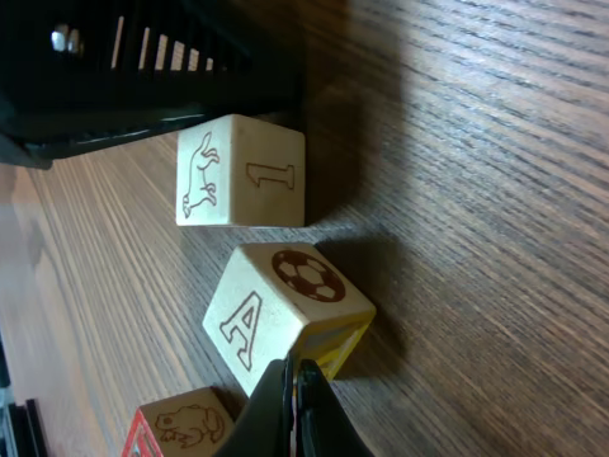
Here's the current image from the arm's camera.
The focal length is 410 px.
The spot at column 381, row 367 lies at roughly 4.4 inches from the camera.
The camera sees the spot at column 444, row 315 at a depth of 3.9 inches.
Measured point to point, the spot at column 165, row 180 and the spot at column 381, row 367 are 5.2 inches apart.
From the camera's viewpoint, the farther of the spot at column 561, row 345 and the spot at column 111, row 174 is the spot at column 111, row 174.
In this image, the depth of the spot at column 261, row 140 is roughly 4.5 inches.
